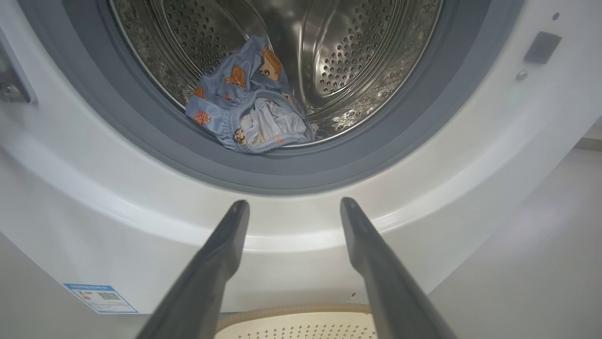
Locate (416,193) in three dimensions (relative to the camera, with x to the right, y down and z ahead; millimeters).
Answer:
(123, 31, 244)

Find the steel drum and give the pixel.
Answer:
[357,52]

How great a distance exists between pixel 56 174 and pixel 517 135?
40.0cm

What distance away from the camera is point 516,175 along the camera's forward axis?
220mm

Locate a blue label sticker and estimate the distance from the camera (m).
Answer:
[99,297], 0.308 m

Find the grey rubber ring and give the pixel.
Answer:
(292,165)

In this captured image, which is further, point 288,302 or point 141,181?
point 288,302

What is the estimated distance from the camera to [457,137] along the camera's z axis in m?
0.207

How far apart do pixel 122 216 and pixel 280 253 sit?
166 mm

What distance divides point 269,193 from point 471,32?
0.689 feet

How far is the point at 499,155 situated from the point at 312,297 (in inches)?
12.56

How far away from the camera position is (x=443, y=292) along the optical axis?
1.514ft

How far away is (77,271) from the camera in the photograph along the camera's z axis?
0.264 metres

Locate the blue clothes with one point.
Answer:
[249, 98]

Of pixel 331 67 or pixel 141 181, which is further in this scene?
pixel 331 67

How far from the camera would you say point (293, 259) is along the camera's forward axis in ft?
0.923

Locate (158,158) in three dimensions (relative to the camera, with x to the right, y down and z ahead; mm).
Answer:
(-123, -5, 198)

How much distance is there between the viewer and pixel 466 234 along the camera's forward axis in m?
0.281

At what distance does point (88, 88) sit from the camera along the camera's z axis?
0.509 ft

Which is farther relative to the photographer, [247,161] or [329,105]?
[329,105]

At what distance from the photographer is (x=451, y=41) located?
0.169 m
